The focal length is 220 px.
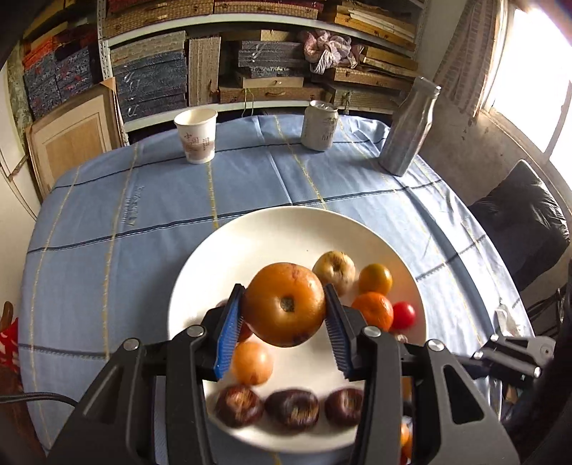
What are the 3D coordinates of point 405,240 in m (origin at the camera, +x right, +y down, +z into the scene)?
(0.185, 0.007, 0.297)

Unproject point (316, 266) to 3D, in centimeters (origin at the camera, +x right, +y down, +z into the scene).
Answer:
(3.3, 3.0, 21.2)

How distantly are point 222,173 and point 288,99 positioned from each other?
1034 millimetres

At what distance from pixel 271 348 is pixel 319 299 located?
115 millimetres

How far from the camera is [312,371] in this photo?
6.97 inches

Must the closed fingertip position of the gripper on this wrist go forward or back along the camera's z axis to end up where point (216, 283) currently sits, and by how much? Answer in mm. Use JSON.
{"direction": "forward", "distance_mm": 84}

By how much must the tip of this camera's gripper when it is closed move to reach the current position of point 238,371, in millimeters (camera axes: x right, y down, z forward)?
(-35, 72, 18)

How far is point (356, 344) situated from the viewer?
7.2cm

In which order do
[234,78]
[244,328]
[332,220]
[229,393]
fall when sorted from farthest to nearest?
[234,78] > [332,220] > [244,328] > [229,393]

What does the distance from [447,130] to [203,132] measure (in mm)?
1559

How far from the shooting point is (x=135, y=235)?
0.819 feet

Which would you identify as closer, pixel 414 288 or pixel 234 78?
pixel 414 288

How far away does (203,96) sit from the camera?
0.960 meters

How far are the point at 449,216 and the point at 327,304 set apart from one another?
1.315 ft

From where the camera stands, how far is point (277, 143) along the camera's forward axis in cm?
41.2

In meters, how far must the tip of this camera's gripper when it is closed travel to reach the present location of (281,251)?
0.123

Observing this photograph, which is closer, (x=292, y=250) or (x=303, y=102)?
(x=292, y=250)

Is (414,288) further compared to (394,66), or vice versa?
(394,66)

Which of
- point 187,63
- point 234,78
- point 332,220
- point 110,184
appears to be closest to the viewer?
point 332,220

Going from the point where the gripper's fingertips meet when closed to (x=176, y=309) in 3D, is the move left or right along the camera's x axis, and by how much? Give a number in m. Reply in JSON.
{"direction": "left", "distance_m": 0.094}

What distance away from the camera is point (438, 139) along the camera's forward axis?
1.157 m

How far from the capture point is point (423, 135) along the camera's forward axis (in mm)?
325

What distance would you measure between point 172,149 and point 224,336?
0.411m

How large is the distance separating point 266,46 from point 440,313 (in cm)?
126.8

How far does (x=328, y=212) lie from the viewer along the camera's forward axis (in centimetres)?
26.1

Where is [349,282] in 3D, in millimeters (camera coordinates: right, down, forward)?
(64, 45, 204)

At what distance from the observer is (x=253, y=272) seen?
233mm
